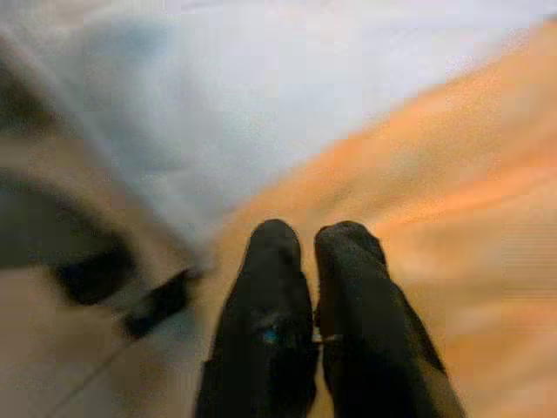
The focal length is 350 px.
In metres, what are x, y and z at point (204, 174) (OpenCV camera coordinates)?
(-0.039, -0.017, 0.187)

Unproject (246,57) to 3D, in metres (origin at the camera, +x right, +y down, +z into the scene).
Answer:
(-0.017, -0.078, 0.182)

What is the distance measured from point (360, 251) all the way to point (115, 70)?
20.6 cm

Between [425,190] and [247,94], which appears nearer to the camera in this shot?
[425,190]

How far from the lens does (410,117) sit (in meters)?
0.14

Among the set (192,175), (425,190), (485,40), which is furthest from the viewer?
(192,175)

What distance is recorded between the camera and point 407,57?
160mm

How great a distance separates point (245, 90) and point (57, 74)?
153 mm

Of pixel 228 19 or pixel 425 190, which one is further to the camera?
pixel 228 19

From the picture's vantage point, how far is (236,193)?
0.572 ft

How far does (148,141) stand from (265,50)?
0.281 feet

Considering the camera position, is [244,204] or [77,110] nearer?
[244,204]

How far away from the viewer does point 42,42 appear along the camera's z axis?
9.71 inches

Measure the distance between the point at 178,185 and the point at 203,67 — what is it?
0.07 meters

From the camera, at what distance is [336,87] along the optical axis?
161 mm

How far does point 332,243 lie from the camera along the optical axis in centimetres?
8.3

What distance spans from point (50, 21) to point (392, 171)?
0.27 meters

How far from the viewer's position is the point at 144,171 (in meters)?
0.21

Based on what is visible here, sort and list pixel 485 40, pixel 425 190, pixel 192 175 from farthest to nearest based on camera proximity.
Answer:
pixel 192 175
pixel 485 40
pixel 425 190

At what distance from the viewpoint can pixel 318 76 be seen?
0.17 metres

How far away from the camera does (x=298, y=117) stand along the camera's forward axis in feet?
0.53

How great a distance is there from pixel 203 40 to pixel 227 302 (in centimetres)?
17.1

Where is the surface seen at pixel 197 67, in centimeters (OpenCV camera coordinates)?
(-4.4, -7.6, 19.1)
